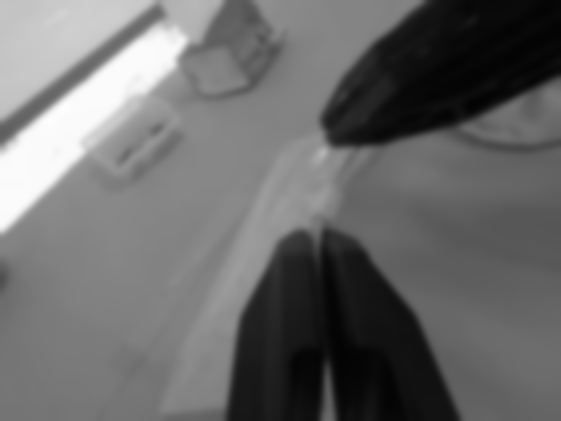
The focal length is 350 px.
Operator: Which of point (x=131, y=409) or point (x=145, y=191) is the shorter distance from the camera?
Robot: point (x=131, y=409)
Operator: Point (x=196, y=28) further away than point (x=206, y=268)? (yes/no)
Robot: yes
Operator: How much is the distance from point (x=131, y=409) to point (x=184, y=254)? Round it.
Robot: ~0.11 metres
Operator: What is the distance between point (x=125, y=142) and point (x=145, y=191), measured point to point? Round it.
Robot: ~0.09 metres
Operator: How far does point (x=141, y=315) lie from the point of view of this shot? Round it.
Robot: ~0.24 metres
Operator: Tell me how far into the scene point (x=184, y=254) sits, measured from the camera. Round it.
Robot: ~0.26 metres
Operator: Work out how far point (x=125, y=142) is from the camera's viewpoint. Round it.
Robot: ~0.41 metres
